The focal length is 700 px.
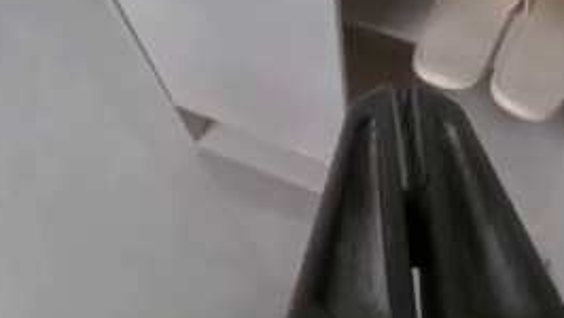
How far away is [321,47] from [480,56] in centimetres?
16.5

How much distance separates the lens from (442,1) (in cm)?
73.5

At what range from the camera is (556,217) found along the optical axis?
2.559 ft

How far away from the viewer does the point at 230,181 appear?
113.5cm

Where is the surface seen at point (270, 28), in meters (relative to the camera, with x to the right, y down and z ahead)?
(-0.011, -0.130, 0.695)

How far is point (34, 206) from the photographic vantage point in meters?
1.18

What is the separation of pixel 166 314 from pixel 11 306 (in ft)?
0.81

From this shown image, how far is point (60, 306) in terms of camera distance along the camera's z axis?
111.8cm

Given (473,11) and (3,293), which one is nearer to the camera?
(473,11)

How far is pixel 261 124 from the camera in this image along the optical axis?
3.056 ft

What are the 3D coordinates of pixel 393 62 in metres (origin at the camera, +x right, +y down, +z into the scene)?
(0.158, -0.139, 0.983)

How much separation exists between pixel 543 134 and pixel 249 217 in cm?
46.5

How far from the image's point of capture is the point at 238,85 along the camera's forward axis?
0.85m

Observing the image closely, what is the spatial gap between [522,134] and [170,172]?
559 millimetres

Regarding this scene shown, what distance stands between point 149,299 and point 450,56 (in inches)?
24.75

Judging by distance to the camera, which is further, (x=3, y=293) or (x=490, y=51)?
(x=3, y=293)

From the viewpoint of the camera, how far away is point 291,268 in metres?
1.07

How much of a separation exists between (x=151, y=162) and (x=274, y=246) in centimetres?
25.3

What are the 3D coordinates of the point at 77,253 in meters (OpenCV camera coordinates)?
(-0.319, 0.147, 1.141)

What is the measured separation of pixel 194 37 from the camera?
0.79 m
